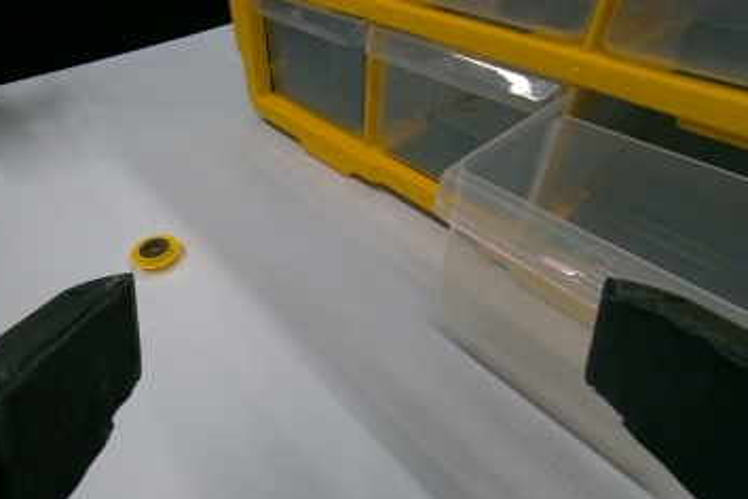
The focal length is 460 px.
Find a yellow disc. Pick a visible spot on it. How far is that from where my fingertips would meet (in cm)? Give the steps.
Where the fingertips would meet: pixel (352, 280), depth ≈ 11.2 cm
Yellow disc: pixel (157, 248), depth ≈ 28.4 cm
Forward = object depth − fingertip depth = 28.4 − 11.2 = 17.2 cm
Right of the fingertips ≈ -10.7 cm
Down from the fingertips ≈ -1.0 cm
Straight-line distance = √(forward² + right² + down²) = √(17.2² + (-10.7)² + (-1.0)²) = 20.3 cm
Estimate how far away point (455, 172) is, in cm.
15.4
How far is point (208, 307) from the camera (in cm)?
25.1
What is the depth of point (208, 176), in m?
0.344
